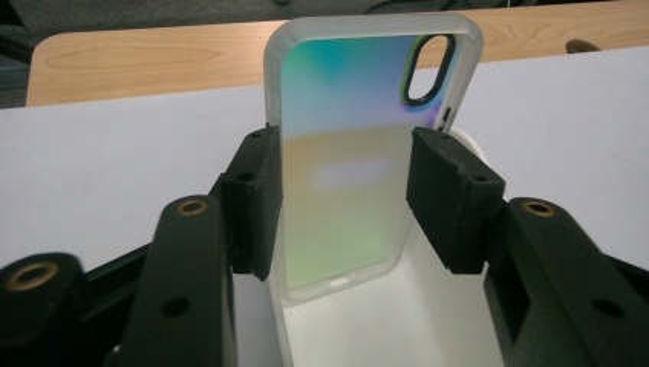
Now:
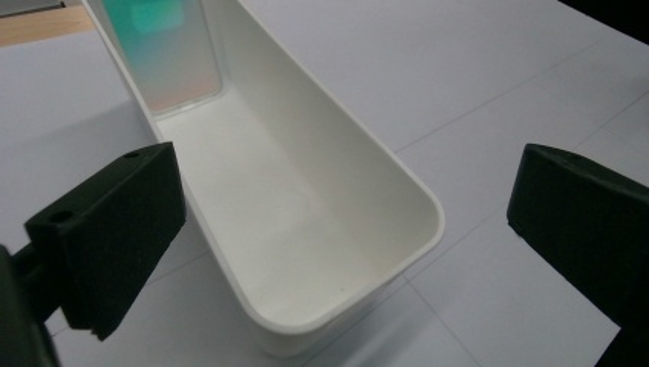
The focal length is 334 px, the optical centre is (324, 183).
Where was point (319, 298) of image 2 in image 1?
out of view
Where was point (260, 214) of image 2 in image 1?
out of view
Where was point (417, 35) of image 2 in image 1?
out of view
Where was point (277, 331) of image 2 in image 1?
out of view
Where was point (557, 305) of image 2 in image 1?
out of view
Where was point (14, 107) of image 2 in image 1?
[115, 218]
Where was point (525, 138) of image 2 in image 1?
out of view
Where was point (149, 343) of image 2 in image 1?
out of view
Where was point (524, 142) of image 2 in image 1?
out of view
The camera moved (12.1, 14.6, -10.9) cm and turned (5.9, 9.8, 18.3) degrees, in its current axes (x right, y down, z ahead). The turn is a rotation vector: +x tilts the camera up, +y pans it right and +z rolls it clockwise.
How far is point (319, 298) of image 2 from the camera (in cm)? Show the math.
In image 1: out of view, so can't triangulate
Depth by eye ≈ 21.4 cm
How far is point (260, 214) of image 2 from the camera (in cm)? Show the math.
In image 1: out of view, so can't triangulate
Depth by eye ≈ 24.5 cm
